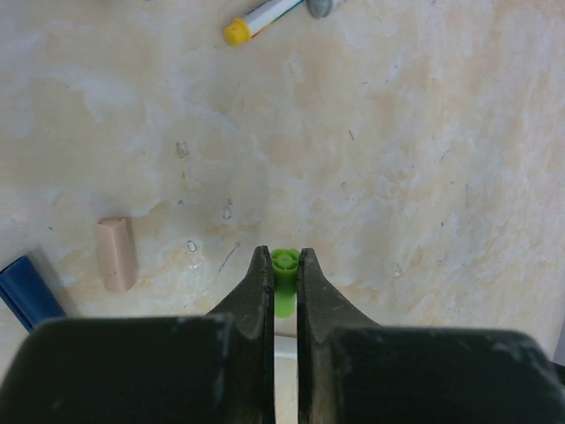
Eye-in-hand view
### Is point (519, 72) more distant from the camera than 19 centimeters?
Yes.

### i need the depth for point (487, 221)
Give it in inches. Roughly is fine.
13 inches.

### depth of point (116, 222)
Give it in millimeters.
143 millimeters.

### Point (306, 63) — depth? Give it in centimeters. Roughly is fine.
18 centimeters.

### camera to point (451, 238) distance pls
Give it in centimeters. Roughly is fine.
30 centimeters.

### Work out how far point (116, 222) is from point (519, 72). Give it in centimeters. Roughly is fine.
35 centimeters.

